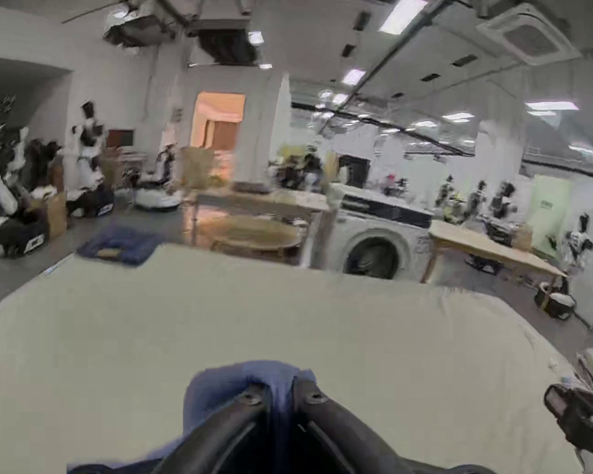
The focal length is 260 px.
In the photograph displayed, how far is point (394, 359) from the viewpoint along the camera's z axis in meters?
0.56

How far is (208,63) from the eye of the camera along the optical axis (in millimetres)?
5232

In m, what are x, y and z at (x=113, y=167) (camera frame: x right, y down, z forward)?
(-2.957, -1.240, 3.495)

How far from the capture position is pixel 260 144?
5.91 meters

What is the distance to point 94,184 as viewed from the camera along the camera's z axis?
8.819 feet

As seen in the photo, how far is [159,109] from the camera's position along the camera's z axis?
4.84 metres

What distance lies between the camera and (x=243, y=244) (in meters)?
1.54

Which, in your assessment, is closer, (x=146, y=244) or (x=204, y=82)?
(x=146, y=244)

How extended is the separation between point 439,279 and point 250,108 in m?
5.28

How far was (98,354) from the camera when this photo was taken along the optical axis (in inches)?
14.59

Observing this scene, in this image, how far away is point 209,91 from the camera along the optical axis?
5.40 m

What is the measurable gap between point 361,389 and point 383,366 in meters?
0.10

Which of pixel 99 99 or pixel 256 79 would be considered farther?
pixel 256 79

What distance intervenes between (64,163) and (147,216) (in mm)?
2123

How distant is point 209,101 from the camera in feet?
18.60

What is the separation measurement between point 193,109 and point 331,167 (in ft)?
12.62

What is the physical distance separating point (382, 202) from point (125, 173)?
3942mm

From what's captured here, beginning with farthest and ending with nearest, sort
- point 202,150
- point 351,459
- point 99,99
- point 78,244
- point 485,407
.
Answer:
point 99,99
point 78,244
point 202,150
point 485,407
point 351,459

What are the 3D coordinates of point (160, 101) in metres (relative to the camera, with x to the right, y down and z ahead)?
(-2.933, -3.120, 4.793)

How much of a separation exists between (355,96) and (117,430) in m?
9.00

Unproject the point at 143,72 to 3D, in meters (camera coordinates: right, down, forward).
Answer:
(-3.313, -3.855, 4.479)

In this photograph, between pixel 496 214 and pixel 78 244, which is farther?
pixel 496 214

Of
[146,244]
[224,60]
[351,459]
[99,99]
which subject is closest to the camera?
[351,459]
